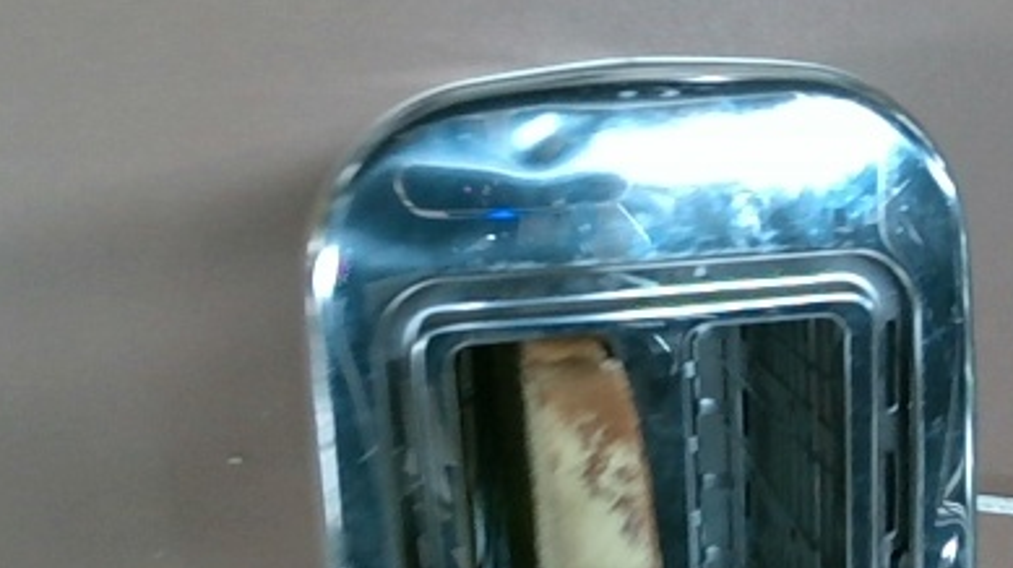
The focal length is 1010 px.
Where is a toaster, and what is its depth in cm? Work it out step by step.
Location: (738, 227)
Opposite edges: (325, 497), (973, 493)
Apparent size = sqrt((973 - 325)^2 + (497 - 493)^2) = 648 px
True size ≈ 15.3 cm
Distance = focal length * true size / apparent size = 1010 * 15.3 / 648 = 23.8 cm
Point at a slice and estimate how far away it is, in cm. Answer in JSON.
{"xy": [592, 496], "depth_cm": 21.9}
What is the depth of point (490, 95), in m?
0.22
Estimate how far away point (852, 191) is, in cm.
22.1
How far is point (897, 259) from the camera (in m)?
0.22
